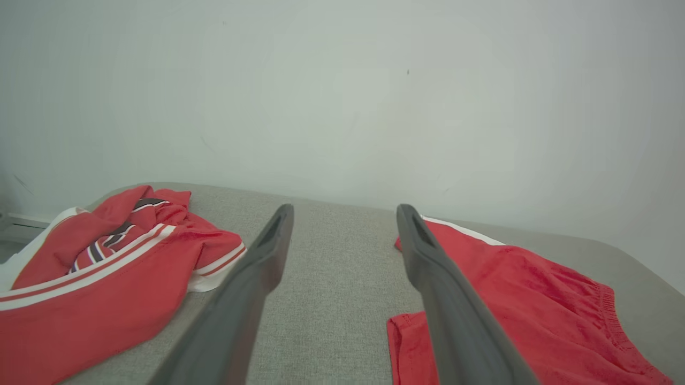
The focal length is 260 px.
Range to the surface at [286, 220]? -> 9.8 cm
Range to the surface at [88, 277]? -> 19.5 cm
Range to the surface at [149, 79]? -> 49.0 cm
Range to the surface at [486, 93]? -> 53.2 cm
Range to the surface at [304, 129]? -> 54.6 cm
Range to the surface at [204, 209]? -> 36.5 cm
